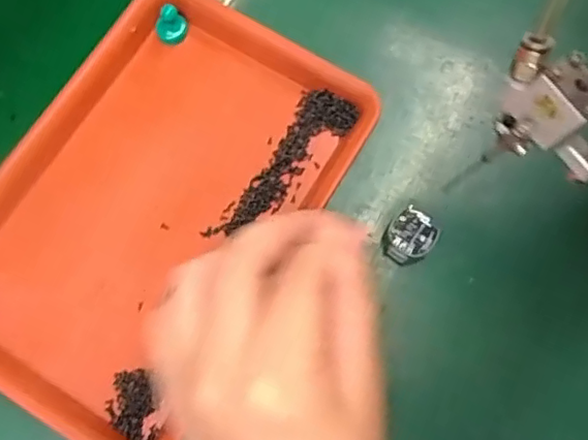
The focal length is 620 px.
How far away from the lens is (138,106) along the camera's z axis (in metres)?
0.347

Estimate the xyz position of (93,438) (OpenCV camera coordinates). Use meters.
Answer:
(-0.095, 0.103, 0.293)

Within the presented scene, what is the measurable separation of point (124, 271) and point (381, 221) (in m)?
0.144

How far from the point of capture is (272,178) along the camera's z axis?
34.9 centimetres

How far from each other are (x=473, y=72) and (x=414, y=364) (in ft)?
1.013

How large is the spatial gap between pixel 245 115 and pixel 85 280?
0.129 m

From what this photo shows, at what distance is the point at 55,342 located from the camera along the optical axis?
316mm

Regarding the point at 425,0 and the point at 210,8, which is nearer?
the point at 210,8

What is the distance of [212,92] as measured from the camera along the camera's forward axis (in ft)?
1.181

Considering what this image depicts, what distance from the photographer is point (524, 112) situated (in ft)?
0.803

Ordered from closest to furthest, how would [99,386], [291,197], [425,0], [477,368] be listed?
[99,386] → [291,197] → [425,0] → [477,368]

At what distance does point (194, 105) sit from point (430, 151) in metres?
0.139

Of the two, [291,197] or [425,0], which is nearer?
[291,197]

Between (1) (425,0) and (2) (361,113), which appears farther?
(1) (425,0)

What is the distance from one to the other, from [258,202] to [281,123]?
0.164 ft

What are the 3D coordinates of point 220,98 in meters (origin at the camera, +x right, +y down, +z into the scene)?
(-0.043, -0.071, 0.359)

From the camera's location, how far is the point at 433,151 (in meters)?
0.363

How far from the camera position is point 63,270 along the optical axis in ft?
1.064

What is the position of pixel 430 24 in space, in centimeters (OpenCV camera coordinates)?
(8.7, -12.6, 40.0)

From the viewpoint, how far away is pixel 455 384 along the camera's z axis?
0.585 meters

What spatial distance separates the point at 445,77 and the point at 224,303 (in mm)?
218

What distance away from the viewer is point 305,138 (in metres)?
0.356

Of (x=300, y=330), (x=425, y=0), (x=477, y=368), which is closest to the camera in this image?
(x=300, y=330)
